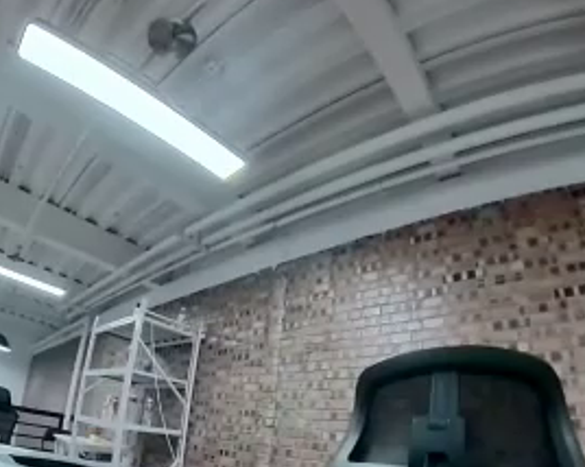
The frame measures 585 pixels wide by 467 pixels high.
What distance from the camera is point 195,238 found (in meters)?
2.792

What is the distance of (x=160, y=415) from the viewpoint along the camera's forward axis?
8.276ft

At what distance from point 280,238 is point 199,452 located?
72.04 inches

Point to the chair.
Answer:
(470, 441)

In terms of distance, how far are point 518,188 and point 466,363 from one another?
1.716m

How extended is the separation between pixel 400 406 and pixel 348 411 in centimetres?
142.9

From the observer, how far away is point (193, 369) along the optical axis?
254.1 centimetres

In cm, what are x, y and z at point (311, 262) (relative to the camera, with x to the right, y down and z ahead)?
(13.2, 20.6, 236.0)

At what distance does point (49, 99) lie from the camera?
5.896 feet

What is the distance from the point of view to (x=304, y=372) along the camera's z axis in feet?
6.246

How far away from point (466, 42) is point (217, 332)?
8.606 ft

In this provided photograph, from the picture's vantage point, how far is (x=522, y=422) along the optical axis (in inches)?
11.22

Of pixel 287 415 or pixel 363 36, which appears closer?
pixel 363 36

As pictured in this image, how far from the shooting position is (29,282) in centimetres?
353.2

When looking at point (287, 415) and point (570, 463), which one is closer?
point (570, 463)

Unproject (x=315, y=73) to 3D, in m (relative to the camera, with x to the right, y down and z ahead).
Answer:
(0.125, -0.930, 1.919)

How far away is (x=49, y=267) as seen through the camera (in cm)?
431.6

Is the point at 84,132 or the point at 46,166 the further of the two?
the point at 46,166
